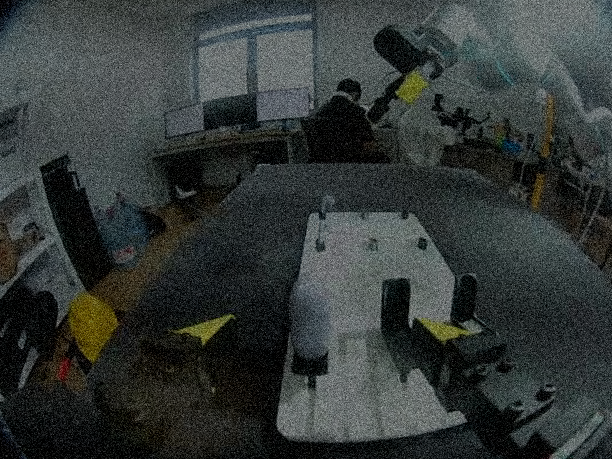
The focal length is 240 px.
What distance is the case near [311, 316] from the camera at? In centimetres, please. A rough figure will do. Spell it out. twelve centimetres
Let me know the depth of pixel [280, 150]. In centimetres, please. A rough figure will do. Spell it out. two hundred twenty-six centimetres
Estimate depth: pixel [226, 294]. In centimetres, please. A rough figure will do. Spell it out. twenty-two centimetres
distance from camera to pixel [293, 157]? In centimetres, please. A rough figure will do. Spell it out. two hundred sixteen centimetres
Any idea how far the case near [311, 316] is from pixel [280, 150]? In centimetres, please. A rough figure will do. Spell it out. two hundred thirty centimetres
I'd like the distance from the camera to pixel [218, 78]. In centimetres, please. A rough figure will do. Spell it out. two hundred fifty-four centimetres
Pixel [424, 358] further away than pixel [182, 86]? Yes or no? no
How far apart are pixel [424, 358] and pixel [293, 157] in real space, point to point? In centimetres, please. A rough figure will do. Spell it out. two hundred twenty-one centimetres
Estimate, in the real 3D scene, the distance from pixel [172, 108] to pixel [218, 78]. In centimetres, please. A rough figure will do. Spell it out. seventy centimetres
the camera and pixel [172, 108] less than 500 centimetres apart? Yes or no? yes
